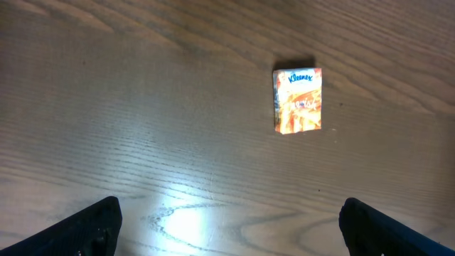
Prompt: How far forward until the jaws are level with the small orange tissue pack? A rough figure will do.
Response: Roughly 187 millimeters

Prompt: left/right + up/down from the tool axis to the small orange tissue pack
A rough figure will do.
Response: Right by 78 millimeters, up by 4 millimeters

